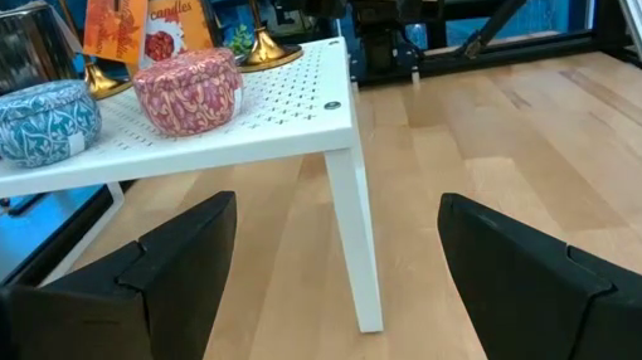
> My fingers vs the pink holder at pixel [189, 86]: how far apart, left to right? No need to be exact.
Left: 7 cm
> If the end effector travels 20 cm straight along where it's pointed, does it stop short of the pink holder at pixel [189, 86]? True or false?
False
